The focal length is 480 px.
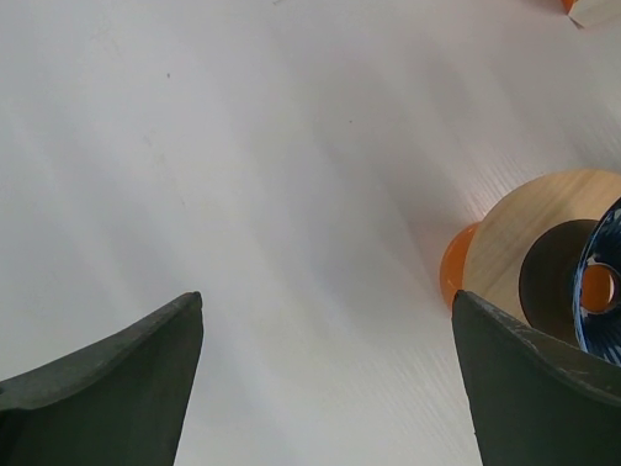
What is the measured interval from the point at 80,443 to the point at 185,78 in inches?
14.20

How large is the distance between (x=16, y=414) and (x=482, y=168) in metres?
0.37

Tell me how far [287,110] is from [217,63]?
69 mm

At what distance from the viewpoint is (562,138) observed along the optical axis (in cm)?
38.0

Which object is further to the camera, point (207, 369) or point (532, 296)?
point (207, 369)

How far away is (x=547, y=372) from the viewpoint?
0.271ft

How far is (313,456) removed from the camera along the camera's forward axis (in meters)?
0.38

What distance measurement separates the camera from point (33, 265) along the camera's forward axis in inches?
15.45

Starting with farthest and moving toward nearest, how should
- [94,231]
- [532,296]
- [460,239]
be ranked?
[94,231] → [460,239] → [532,296]

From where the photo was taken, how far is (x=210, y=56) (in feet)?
1.30

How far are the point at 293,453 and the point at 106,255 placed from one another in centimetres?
21.6

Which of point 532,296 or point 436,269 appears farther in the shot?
point 436,269

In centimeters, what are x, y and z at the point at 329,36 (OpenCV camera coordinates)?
(1.6, -15.9, 39.3)

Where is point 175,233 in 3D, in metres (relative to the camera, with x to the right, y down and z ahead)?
(-0.107, 0.001, 0.389)

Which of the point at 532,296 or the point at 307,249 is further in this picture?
the point at 307,249

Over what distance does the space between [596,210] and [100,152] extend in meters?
0.36

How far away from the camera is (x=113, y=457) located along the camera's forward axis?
0.293 feet

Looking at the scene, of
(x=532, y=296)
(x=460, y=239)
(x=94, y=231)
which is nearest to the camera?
(x=532, y=296)

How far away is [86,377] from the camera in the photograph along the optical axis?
0.09 metres

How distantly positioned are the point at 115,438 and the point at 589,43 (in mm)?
439

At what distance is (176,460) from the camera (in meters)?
0.38

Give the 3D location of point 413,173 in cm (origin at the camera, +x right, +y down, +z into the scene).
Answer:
(8.3, -4.8, 38.4)

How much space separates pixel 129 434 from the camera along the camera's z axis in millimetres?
97
